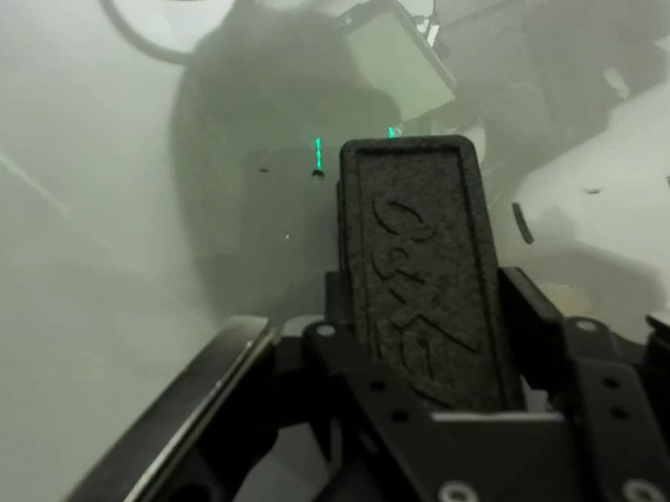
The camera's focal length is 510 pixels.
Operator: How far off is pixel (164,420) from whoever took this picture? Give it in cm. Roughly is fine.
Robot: 9 cm.
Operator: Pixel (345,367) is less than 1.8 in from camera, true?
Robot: Nope.
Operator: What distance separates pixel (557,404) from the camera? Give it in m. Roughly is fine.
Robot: 0.11 m.
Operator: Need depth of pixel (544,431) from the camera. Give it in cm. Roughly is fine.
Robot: 9 cm.
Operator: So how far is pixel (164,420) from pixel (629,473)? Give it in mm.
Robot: 74 mm.
